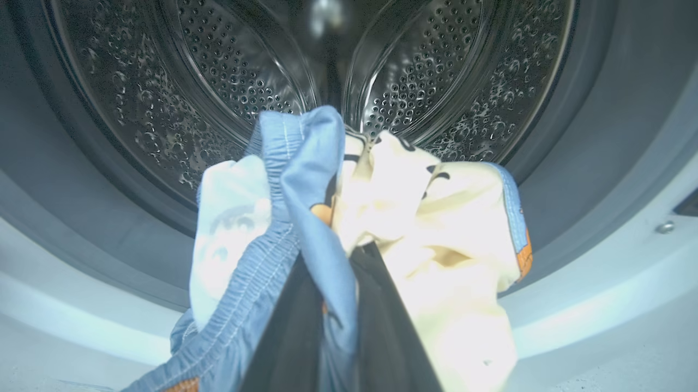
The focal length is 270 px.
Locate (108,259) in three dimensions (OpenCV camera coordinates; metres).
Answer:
(-0.163, 0.034, 0.169)

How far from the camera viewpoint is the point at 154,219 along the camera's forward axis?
0.727ft

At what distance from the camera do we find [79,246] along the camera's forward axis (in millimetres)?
157

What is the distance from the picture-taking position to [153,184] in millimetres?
237

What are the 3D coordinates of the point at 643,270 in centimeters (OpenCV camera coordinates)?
(18.6, 3.9, 16.0)

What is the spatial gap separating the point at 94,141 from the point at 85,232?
8.0 cm

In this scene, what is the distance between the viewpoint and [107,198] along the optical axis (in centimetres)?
19.1

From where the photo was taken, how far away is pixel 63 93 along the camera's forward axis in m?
0.172

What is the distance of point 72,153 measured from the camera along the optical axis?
172 mm

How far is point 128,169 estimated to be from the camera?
0.721 feet

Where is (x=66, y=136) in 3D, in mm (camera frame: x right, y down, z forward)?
(-197, -50, 169)

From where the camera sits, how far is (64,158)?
0.164 meters

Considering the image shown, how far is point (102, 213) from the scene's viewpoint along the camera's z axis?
18.0 cm
